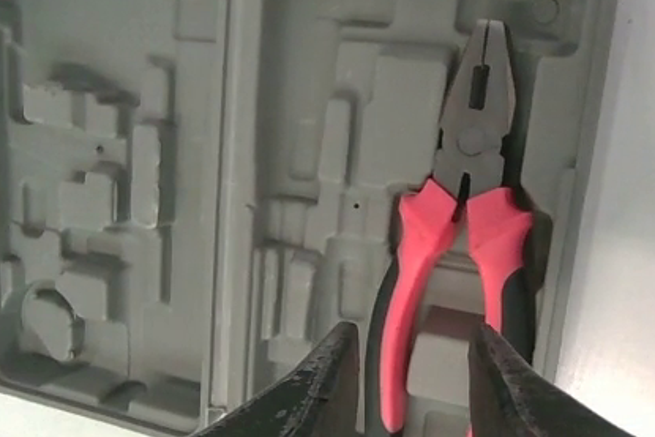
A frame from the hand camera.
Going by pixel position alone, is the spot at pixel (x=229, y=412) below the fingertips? Yes.
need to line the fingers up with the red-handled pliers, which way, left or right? Easy: right.
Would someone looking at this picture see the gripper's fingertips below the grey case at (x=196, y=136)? Yes.
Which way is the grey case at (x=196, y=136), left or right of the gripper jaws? Left, as far as I can tell.
